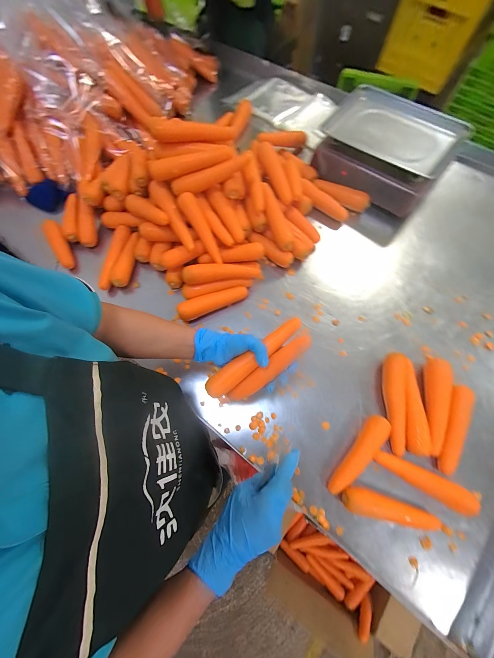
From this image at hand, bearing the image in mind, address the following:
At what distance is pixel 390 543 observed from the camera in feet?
1.397

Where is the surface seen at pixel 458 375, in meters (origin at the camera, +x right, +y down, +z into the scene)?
(0.469, 0.106, 0.544)

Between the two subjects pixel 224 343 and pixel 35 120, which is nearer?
pixel 224 343

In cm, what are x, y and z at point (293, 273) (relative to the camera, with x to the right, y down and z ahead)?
(12.3, -14.2, 65.2)

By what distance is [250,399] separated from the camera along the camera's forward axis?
53.2cm

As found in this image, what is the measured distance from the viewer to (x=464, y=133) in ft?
2.153

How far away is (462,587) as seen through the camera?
15.76 inches

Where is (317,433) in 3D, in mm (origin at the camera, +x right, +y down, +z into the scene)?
(146, 218, 493)

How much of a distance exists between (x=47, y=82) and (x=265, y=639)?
2.090m

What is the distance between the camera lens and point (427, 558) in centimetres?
41.7

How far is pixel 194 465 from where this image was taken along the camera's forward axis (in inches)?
16.54

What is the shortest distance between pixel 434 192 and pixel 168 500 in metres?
0.981

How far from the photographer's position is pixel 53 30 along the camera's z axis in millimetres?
703

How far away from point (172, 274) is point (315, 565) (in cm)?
123.4

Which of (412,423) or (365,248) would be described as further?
(365,248)

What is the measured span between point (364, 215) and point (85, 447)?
816mm

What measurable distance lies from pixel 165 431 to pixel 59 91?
0.975 m

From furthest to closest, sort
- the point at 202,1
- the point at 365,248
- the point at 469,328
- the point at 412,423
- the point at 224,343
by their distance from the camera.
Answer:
the point at 202,1, the point at 365,248, the point at 469,328, the point at 412,423, the point at 224,343

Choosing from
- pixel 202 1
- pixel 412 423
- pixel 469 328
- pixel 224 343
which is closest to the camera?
pixel 224 343

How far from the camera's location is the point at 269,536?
30.5 centimetres

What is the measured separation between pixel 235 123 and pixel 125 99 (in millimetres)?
353

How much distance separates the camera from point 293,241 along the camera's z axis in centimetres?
61.9

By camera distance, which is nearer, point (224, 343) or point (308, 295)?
point (224, 343)
